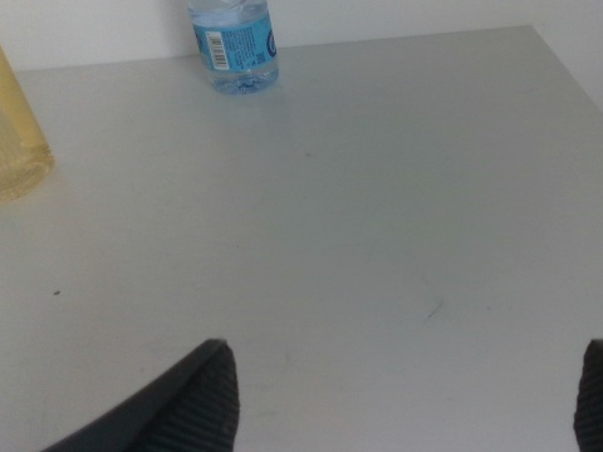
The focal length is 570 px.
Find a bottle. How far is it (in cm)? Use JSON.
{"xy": [233, 26], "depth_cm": 48.5}
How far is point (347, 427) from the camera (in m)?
0.246
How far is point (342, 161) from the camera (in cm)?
41.9
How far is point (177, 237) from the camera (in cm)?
35.9
